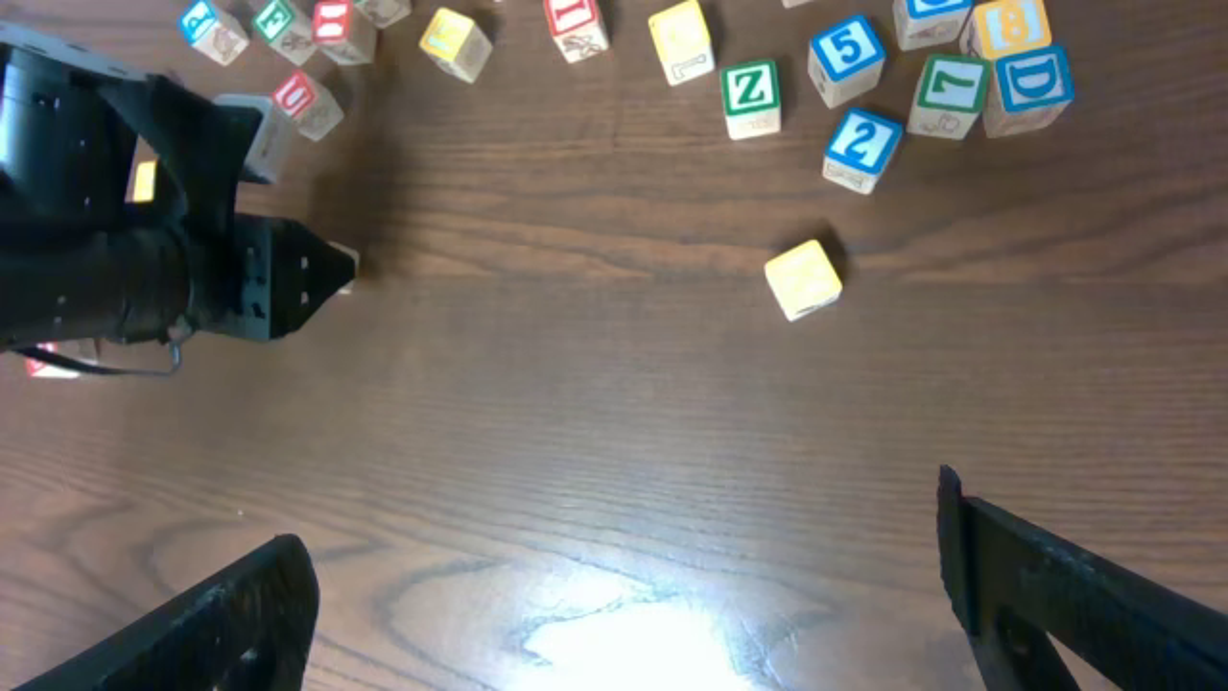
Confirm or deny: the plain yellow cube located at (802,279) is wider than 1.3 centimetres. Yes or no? yes
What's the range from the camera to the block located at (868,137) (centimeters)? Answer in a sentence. I'd estimate 32.3 centimetres.
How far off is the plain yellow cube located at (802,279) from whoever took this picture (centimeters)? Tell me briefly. Looks like 32.4 centimetres.
